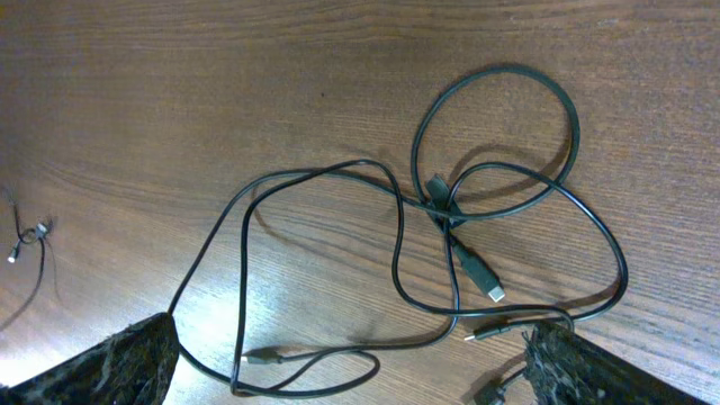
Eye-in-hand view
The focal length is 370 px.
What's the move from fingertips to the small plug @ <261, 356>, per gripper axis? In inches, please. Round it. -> Left 3 in; down 7 in; forward 7 in.
